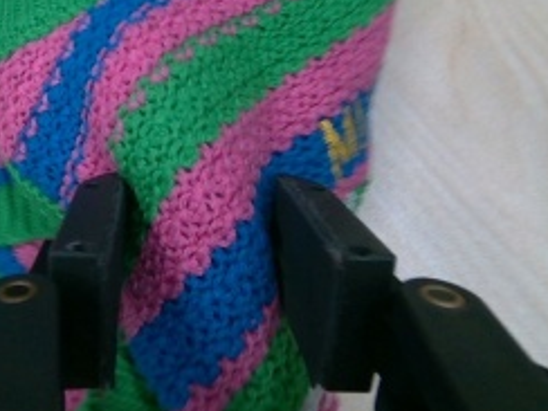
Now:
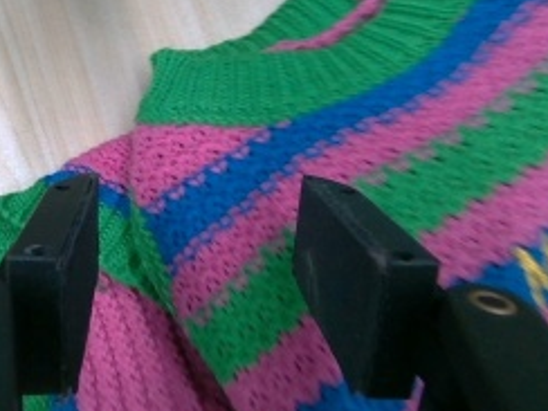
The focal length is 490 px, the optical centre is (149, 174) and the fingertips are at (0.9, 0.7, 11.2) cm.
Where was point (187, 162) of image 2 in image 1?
[27, 91]
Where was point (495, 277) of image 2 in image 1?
[303, 148]
